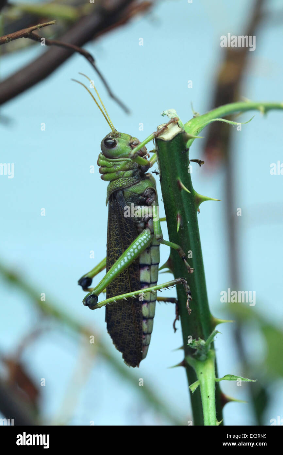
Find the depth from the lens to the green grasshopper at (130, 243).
Roughly 16.1 cm.
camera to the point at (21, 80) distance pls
Roughly 15.0 cm.
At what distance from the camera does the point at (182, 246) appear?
Roughly 12.3 cm.
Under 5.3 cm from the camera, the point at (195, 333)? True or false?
False.
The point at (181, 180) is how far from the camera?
Roughly 11.7 cm.
